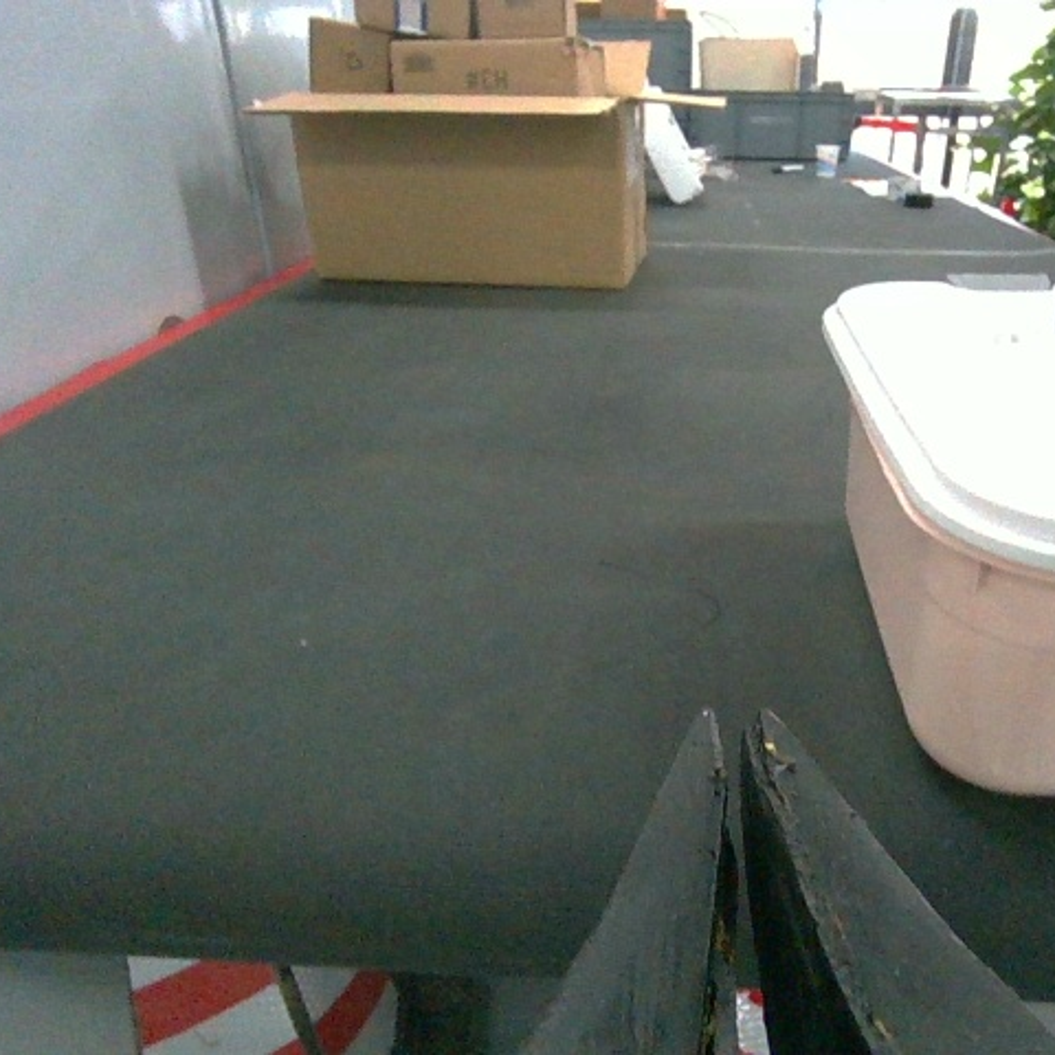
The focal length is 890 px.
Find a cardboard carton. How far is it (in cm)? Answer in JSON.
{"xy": [431, 67], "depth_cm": 115.4}
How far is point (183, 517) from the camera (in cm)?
64.0
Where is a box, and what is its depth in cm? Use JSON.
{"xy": [348, 56], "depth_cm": 117.1}
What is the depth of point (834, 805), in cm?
8.1
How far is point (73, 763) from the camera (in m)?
0.421
